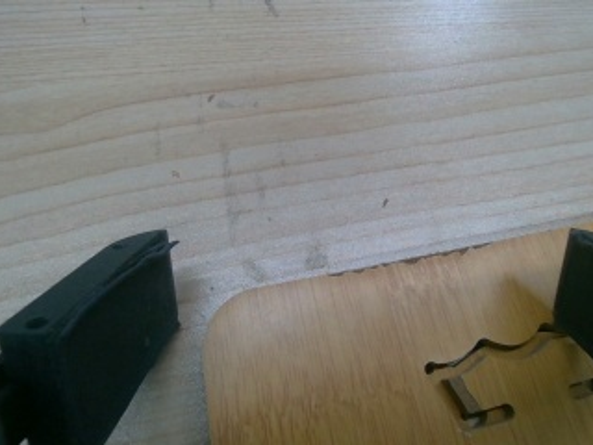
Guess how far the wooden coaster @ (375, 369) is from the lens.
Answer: 3.5 inches
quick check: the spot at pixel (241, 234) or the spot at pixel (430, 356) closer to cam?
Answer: the spot at pixel (430, 356)
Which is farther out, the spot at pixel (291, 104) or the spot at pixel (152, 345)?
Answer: the spot at pixel (291, 104)
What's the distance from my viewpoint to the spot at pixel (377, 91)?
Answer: 5.2 inches
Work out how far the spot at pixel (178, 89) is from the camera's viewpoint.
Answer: 5.1 inches
